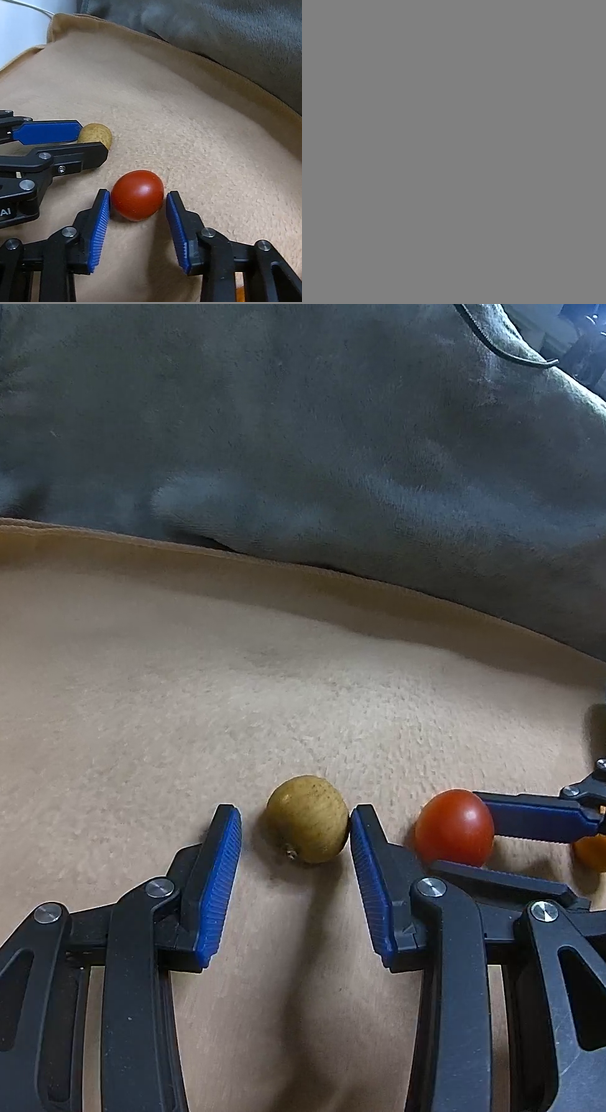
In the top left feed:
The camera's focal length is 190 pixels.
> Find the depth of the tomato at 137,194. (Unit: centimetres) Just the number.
10.5
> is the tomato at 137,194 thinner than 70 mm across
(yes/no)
Yes
